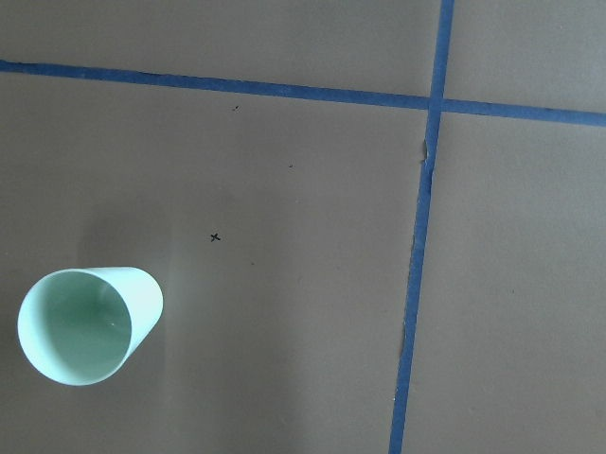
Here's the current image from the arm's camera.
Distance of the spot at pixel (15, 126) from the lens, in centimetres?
36.2 cm

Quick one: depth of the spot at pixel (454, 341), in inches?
14.0 in

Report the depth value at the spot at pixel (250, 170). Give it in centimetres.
35.5 cm

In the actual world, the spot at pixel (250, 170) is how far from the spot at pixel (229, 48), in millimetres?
99 mm

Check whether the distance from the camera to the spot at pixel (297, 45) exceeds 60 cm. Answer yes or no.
No

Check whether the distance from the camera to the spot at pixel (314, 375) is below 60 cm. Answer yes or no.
Yes

